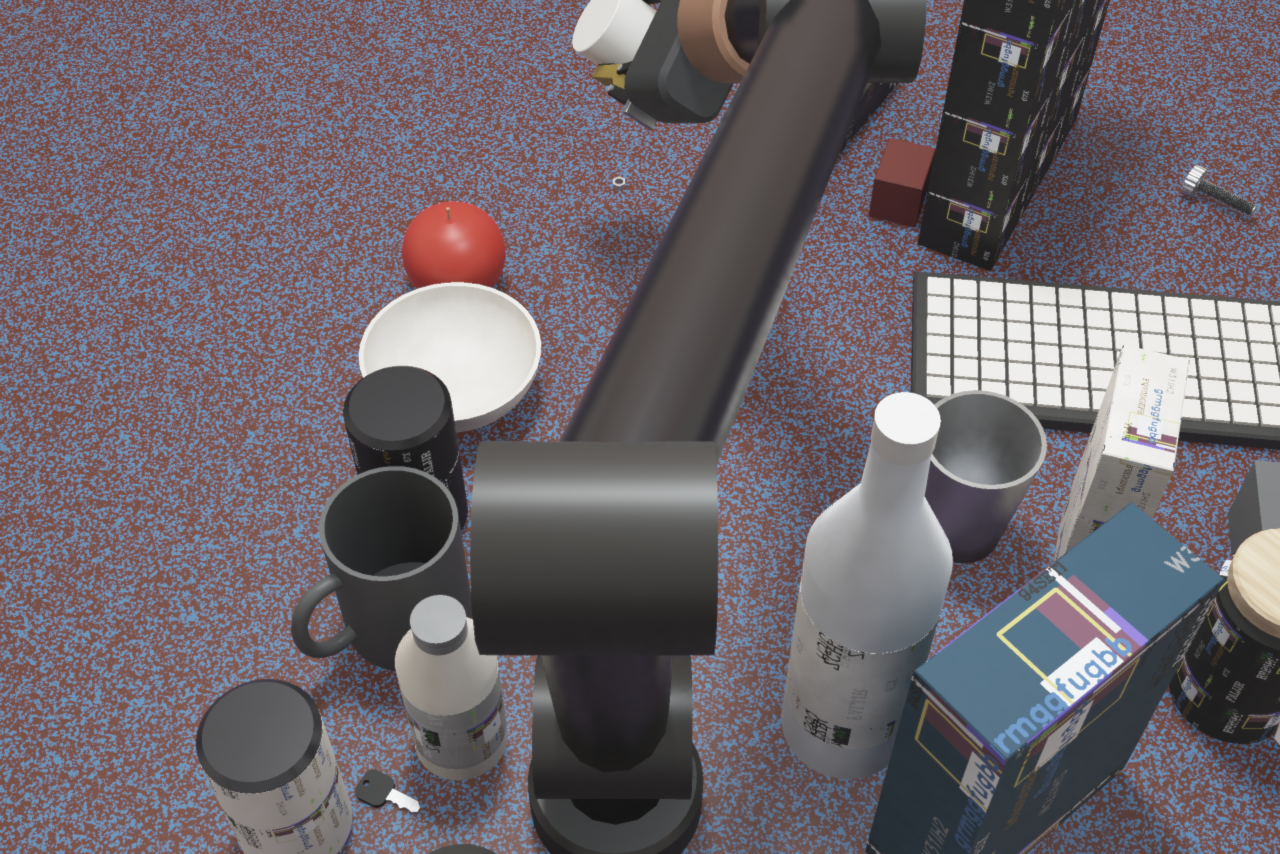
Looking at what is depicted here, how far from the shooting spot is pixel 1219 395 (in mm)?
1114

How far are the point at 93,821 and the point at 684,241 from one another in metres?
0.532

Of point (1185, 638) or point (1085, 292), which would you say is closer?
point (1185, 638)

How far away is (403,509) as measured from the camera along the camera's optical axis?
3.278 feet

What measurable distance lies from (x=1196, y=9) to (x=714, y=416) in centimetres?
97.9

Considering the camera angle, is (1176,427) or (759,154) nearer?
(759,154)

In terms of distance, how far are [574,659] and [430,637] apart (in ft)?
0.829

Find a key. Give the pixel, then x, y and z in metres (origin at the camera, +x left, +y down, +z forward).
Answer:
(383, 792), at (0.151, 0.216, 0.949)

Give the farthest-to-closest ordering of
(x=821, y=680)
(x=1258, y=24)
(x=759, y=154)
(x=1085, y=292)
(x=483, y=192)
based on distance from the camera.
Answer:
(x=1258, y=24)
(x=483, y=192)
(x=1085, y=292)
(x=821, y=680)
(x=759, y=154)

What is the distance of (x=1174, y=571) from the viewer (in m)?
0.794

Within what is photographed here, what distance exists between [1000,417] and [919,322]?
0.160 meters

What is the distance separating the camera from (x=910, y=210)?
1.224 meters

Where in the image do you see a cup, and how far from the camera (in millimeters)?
[985, 456], 1045 millimeters

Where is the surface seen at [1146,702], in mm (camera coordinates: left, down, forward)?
(-273, 148, 867)

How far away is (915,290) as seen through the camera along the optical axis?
3.871 feet

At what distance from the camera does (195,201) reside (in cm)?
125.6

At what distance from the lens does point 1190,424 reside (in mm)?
1102

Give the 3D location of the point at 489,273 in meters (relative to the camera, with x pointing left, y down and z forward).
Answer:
(0.108, -0.110, 1.154)

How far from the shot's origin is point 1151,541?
0.805 m
